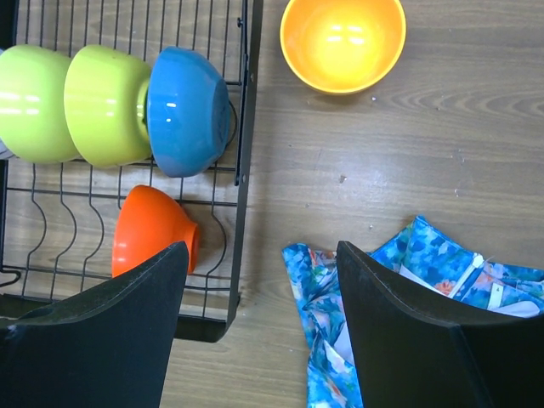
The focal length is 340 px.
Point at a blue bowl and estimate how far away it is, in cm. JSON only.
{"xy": [188, 95], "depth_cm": 26.0}
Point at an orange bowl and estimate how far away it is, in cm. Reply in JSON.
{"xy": [341, 44], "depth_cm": 33.7}
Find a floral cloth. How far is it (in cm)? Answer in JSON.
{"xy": [420, 252], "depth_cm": 31.0}
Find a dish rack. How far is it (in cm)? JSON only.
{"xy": [59, 208], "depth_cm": 39.4}
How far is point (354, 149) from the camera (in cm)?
35.6
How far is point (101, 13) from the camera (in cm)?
38.4
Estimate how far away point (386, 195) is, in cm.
35.3
